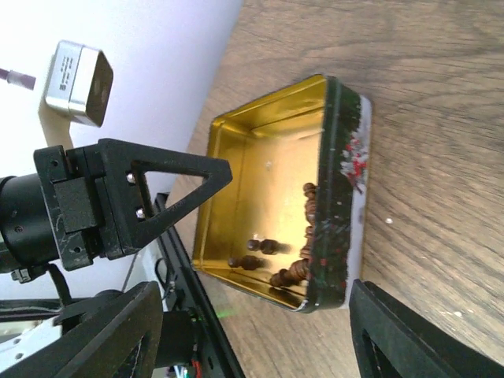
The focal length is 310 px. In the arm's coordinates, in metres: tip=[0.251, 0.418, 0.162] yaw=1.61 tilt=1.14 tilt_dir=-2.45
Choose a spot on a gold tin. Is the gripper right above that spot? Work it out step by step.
Gold tin: pixel (342, 198)
Where the gripper would land: (454, 302)
Offset right in the picture ≈ -0.046 m
Offset up in the picture ≈ 0.071 m
Picture right, in the arm's axes = (cos(yaw), sin(yaw)) = (cos(1.61), sin(1.61)) = (-0.039, 0.999)
Picture up, in the arm's axes = (-sin(yaw), cos(yaw)) = (-0.999, -0.039)
Move = offset right · picture right + offset up · picture up = -0.046 · (-0.039, 0.999) + 0.071 · (-0.999, -0.039) = (-0.069, -0.049) m
Target = tip + move = (0.251, 0.418) + (-0.069, -0.049) = (0.182, 0.369) m
Length of the move = √((-0.069)² + (-0.049)²) = 0.085 m
Lined up (within 0.02 m)? 0.085 ≥ 0.02, so no
